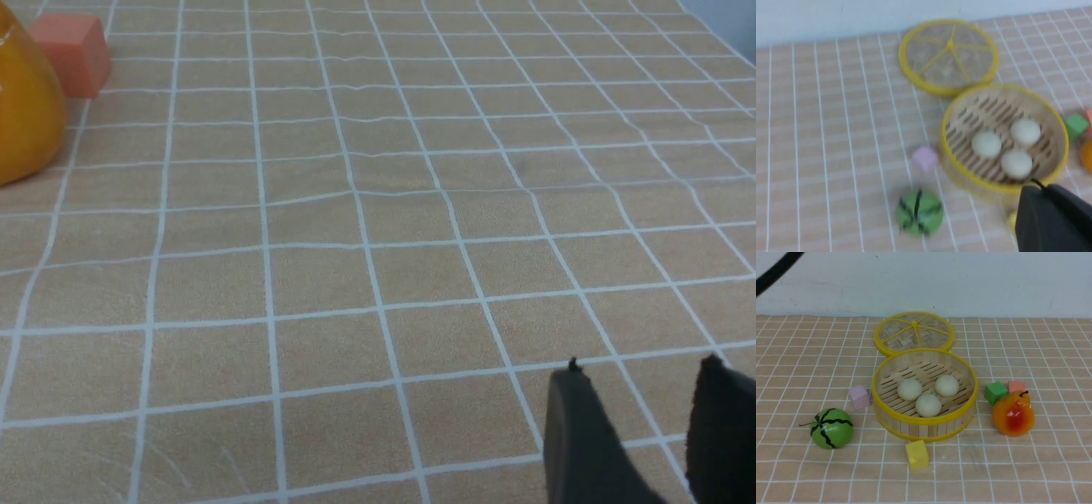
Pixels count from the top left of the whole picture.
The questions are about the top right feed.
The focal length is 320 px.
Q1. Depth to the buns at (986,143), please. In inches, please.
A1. 21.1 in, roughly.

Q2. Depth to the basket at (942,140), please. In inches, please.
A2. 20.7 in, roughly.

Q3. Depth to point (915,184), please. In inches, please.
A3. 21.5 in, roughly.

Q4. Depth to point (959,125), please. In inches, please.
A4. 23.1 in, roughly.

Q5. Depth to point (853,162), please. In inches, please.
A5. 22.0 in, roughly.

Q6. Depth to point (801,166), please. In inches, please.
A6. 21.6 in, roughly.

